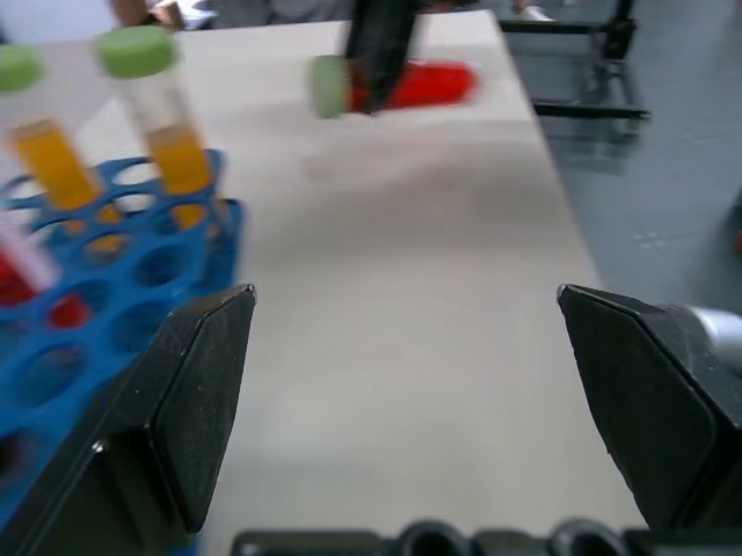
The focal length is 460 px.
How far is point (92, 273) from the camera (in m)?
0.203
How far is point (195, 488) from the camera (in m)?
0.068
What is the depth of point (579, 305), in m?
0.091
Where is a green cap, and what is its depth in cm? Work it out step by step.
Pixel: (132, 52)
Edges: (100, 58), (175, 45)
Size in pixels = sqrt((175 - 100)^2 + (58 - 45)^2) = 76 px
Actual size: about 3.1 cm
Depth = focal length * actual size / size in pixels = 460 * 3.1 / 76 = 18.8 cm
